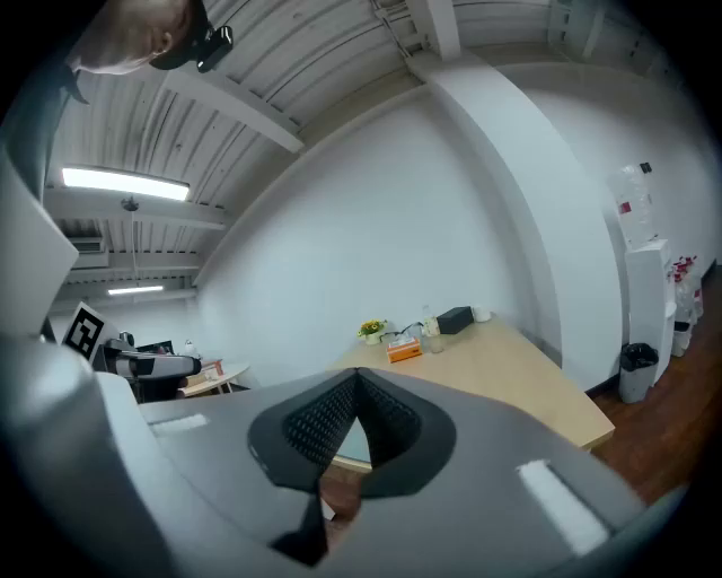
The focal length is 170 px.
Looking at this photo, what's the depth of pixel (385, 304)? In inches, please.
I'd estimate 49.8 inches.
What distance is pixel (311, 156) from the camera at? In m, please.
The depth is 1.429 meters.
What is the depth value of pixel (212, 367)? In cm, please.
It's about 120.6 centimeters away.
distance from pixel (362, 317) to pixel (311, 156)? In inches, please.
The distance is about 64.5 inches.
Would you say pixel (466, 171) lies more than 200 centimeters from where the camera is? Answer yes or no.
no
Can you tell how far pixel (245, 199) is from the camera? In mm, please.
1817 millimeters or so.
